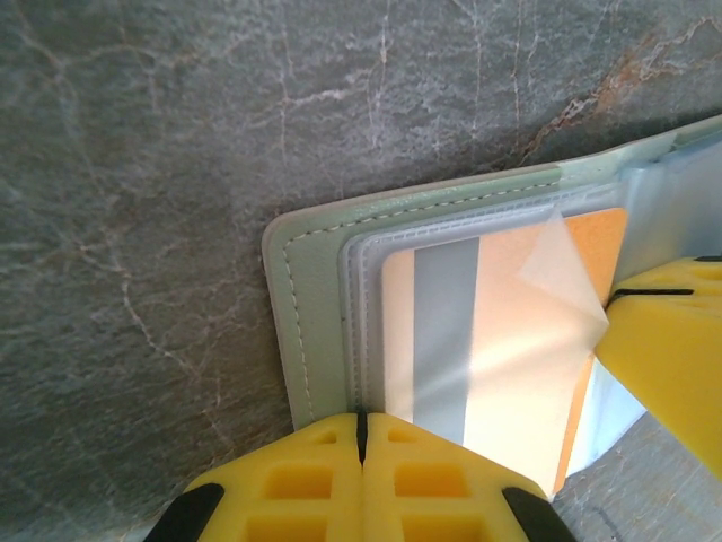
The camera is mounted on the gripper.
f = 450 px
Compute the depth of the orange-yellow credit card at <508, 350> in camera coordinates. Give it in centimeters.
Answer: I'd estimate 9.7 cm.
Compute the depth of the spot at <69, 350> in camera coordinates. Give it in centimeters.
Answer: I'd estimate 6.1 cm.
Compute the depth of the spot at <263, 402> in camera coordinates. Give it in centimeters.
Answer: I'd estimate 8.2 cm.
Compute the depth of the spot at <667, 41> in camera coordinates. Give it in centimeters.
Answer: I'd estimate 10.0 cm.
Compute the depth of the spot at <545, 290> in camera coordinates. Give it in centimeters.
Answer: I'd estimate 9.3 cm.
Compute the depth of the spot at <519, 382> in camera coordinates. Give it in centimeters.
Answer: I'd estimate 10.3 cm.
Camera-to-spot at <231, 449> range? Give it in centimeters.
Answer: Depth: 8.3 cm.
